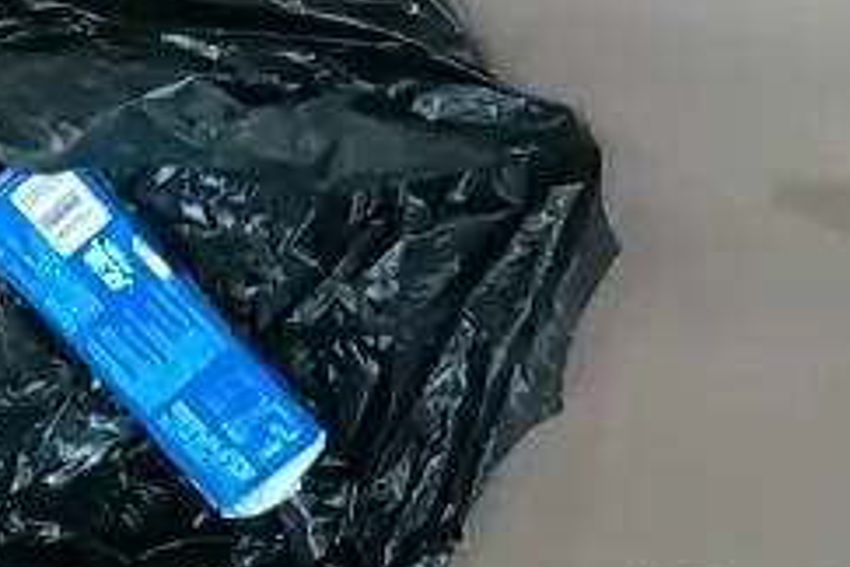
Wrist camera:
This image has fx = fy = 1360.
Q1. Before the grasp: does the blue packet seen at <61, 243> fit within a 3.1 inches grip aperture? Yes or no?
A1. Yes.

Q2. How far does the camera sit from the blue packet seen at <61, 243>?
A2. About 21.9 inches.

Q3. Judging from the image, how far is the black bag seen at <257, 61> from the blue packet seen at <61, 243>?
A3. About 4.4 inches.

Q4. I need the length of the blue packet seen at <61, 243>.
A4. About 7.4 inches.

